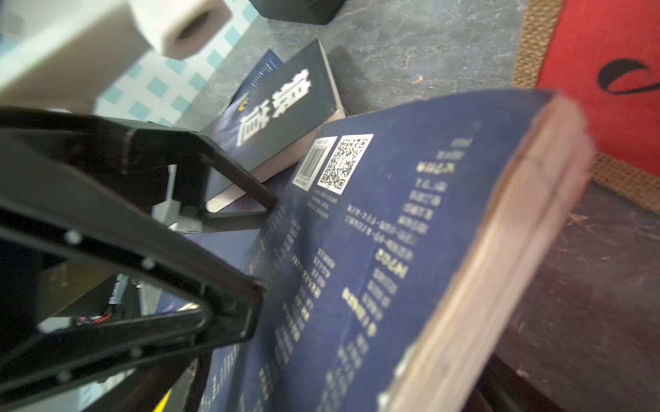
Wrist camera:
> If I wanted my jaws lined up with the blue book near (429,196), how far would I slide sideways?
right: 1.1 in
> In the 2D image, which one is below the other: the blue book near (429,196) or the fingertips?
the fingertips
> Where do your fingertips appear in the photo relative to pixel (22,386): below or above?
above
